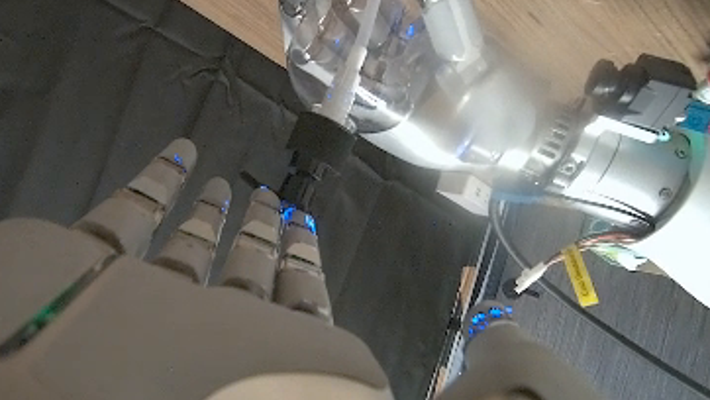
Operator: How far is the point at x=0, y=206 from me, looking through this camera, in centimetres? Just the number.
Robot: 47.0
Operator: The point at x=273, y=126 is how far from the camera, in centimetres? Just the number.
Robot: 73.0
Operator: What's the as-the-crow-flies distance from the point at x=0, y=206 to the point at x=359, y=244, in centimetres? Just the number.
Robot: 61.3
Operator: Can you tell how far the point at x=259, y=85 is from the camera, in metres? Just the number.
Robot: 0.706
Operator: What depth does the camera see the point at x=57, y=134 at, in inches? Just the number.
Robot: 19.9
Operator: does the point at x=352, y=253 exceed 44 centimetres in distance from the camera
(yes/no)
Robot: Yes
